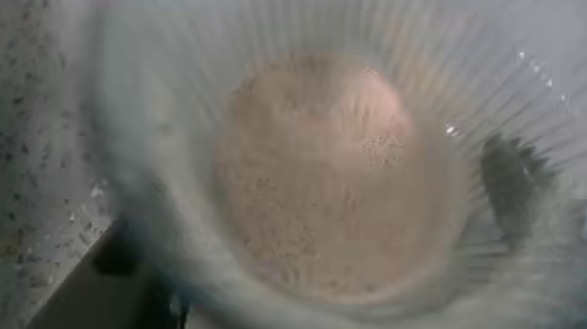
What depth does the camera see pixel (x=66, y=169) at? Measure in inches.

6

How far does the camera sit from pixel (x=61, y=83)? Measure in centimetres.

16

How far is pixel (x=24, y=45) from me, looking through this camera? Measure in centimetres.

16

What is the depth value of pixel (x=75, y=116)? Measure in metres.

0.16

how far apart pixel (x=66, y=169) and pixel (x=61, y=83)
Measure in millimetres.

33

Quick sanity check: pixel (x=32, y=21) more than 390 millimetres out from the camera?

No.

